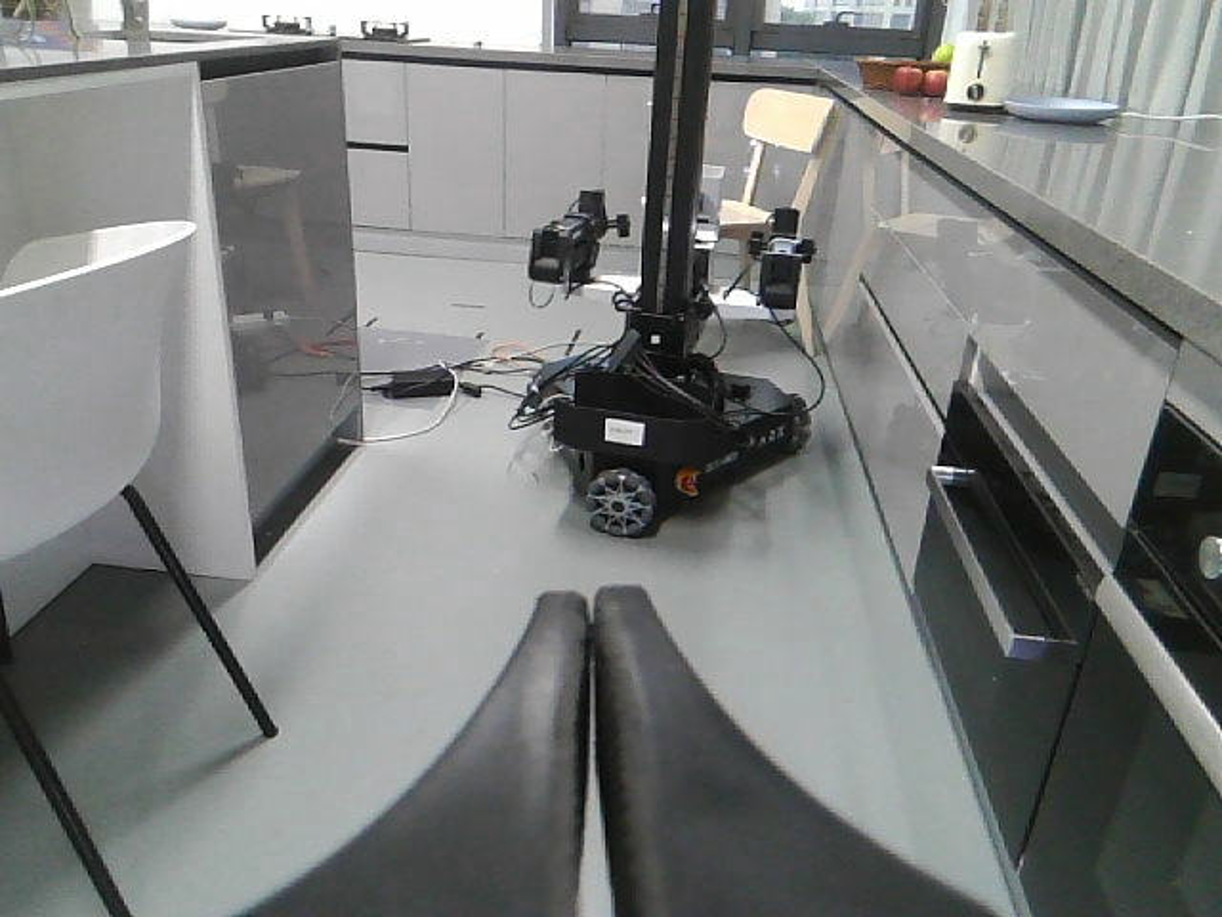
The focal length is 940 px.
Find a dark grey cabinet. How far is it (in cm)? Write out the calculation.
Location: (275, 287)
Endpoints: (270, 72), (315, 492)
Apparent span = √((315 − 270)² + (492 − 72)²) = 422 px
Actual span ≈ 87.3 cm
Distance = focal length × actual span ÷ apparent span = 940 × 87.3 ÷ 422 = 194.5 cm
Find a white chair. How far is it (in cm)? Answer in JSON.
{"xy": [86, 365], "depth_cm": 95.9}
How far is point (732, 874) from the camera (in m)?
0.061
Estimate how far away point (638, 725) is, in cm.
8.4
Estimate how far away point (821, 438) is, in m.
2.473
